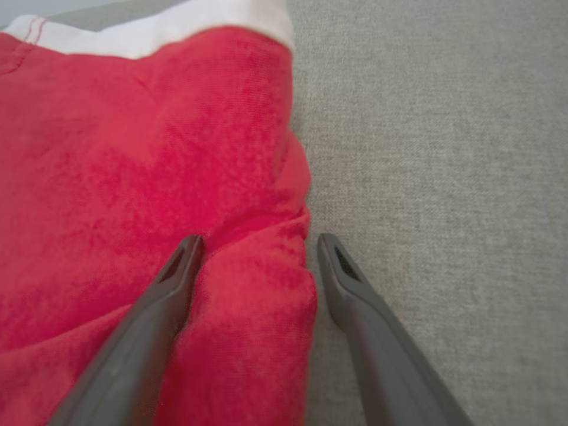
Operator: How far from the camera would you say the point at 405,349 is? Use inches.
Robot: ~2.6in.
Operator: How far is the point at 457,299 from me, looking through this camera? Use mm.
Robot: ~91mm.
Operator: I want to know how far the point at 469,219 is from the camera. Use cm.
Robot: ~10.3cm.
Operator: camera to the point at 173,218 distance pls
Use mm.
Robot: ~110mm.
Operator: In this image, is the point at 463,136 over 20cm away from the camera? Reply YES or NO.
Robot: NO.
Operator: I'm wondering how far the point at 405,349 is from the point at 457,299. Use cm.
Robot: ~3.7cm.
